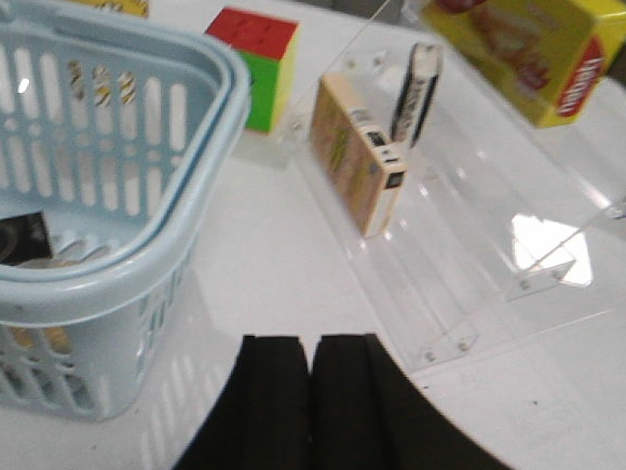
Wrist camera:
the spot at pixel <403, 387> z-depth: 9.4 cm
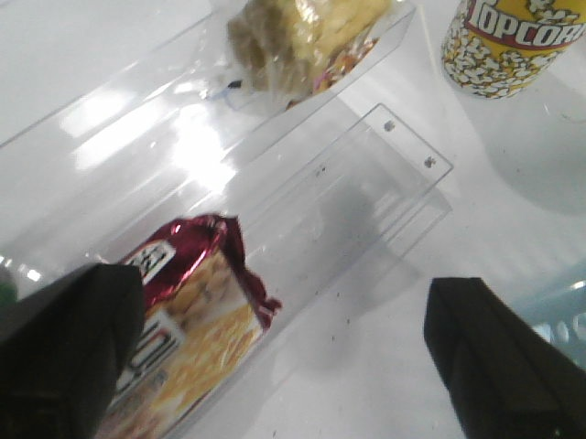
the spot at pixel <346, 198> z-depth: 36.4 cm
